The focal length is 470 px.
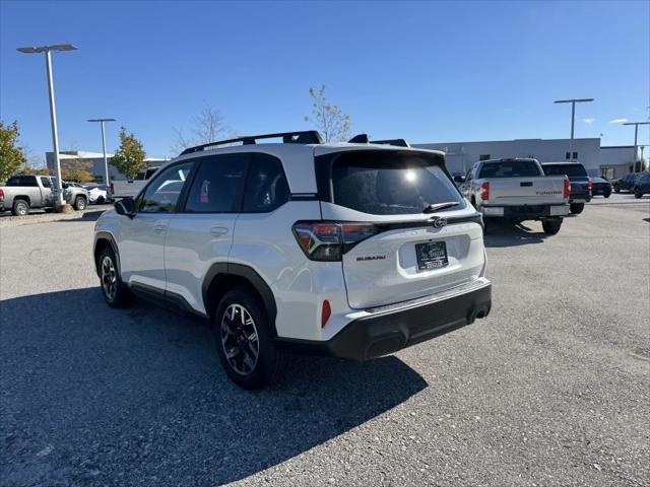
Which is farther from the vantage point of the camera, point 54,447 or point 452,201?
point 452,201

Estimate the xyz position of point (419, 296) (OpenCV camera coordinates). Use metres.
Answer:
(0.66, 0.37, 3.23)

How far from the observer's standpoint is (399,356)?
4176 mm

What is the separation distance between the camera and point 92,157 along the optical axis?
2736 inches

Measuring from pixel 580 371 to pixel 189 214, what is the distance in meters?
3.54

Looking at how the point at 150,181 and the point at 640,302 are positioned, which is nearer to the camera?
the point at 150,181

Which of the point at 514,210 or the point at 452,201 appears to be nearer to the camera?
the point at 452,201

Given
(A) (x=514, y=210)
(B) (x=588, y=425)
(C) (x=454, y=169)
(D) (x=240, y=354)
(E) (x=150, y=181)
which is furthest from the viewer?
(C) (x=454, y=169)

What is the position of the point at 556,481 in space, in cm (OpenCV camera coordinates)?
(123, 127, 248)

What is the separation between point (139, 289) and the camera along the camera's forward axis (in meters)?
4.93

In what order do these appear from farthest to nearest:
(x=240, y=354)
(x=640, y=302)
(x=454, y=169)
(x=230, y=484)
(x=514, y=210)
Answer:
(x=454, y=169), (x=514, y=210), (x=640, y=302), (x=240, y=354), (x=230, y=484)

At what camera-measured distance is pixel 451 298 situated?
3363 millimetres

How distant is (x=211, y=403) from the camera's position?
336 cm

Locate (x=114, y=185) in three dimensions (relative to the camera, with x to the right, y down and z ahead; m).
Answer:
(-8.58, -2.38, 18.97)

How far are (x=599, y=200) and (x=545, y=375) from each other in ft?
96.7

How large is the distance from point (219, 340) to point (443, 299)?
1760 millimetres

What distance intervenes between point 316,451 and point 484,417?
1180 millimetres

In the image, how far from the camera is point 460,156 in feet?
170

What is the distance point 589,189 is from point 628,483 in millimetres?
15851

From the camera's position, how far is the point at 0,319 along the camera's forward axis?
5.41 m

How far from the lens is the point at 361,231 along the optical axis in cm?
293

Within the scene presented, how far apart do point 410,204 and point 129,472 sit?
2417 millimetres

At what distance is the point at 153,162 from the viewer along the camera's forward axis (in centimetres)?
5444
